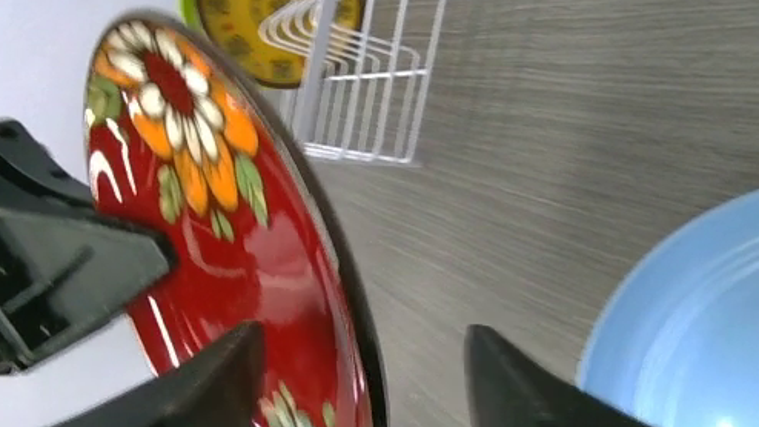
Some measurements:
From the fingertips, the distance to the light blue plate at <729, 340> comes to 166 millimeters.
The dark red flowered plate at <195, 158> is located 73 millimeters from the end effector's fingertips.
